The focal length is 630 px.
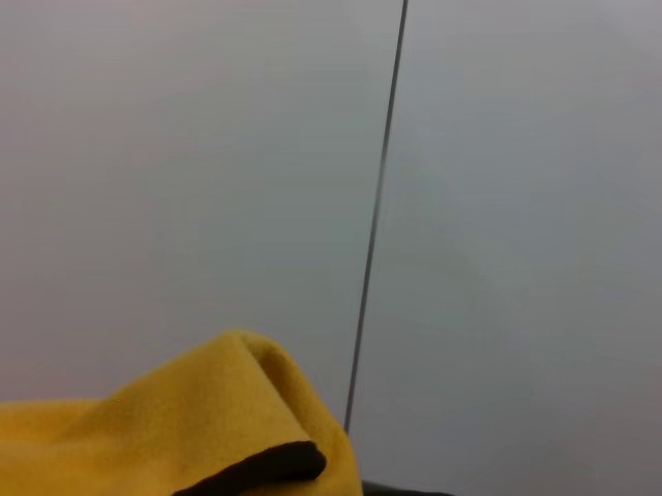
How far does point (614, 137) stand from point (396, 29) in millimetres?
224

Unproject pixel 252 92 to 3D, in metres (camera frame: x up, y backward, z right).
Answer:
(0.133, -0.527, -0.060)

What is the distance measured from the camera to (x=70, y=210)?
483 millimetres

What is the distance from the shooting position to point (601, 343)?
570mm

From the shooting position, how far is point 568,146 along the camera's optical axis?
1.883ft

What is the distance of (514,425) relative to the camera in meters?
0.550

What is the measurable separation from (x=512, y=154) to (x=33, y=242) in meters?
0.403

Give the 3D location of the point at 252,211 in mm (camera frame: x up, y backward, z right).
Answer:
(33, -516, -59)

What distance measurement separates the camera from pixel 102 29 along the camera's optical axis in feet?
1.639

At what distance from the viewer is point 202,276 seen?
50.1 centimetres

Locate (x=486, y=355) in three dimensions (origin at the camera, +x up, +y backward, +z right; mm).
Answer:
(-91, -548, 141)

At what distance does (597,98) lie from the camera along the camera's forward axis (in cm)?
58.7

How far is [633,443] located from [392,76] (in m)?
0.395

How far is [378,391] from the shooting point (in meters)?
0.529

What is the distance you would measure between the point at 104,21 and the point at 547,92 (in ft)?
1.265

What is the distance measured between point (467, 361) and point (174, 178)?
0.290m

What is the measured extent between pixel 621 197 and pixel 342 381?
30.3cm

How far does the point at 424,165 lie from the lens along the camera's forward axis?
549 mm
